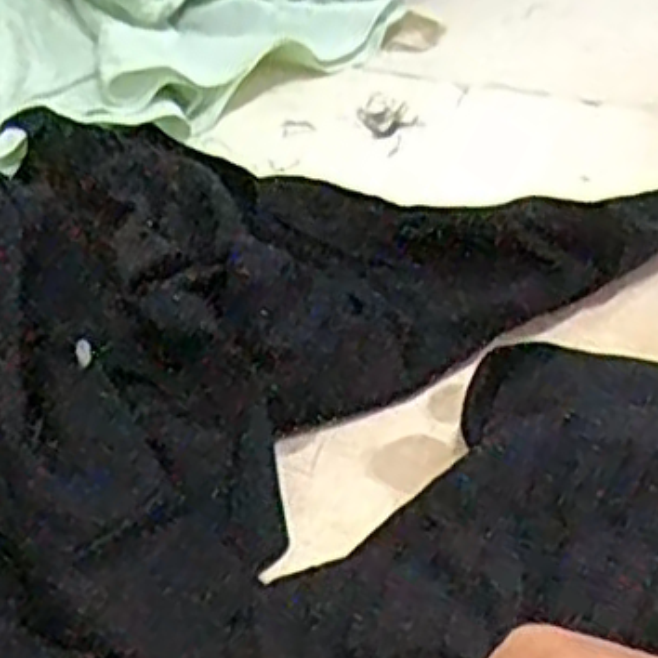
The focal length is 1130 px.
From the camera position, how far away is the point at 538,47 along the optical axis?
0.904 m

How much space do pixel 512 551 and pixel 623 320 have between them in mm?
226

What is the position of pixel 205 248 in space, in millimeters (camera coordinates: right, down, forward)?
(-63, -41, 585)

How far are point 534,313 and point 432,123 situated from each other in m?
0.256

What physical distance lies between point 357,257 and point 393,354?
6.2 centimetres

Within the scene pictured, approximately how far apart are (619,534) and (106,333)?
0.844 feet

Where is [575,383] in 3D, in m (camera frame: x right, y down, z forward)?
(0.106, 0.024, 0.484)

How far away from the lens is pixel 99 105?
860 mm

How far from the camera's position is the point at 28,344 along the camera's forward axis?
0.543m

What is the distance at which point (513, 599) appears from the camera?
37.3cm

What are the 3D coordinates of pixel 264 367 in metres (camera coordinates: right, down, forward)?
(-0.031, 0.019, 0.553)

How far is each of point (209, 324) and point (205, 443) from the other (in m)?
0.064

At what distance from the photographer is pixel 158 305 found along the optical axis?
54.7cm

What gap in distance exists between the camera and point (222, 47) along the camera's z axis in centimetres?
96.1

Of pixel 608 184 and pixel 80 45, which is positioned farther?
pixel 80 45

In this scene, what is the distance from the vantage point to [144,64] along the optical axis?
0.887 m

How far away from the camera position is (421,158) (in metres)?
0.794

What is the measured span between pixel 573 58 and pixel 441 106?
0.118 metres

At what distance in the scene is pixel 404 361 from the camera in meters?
0.578
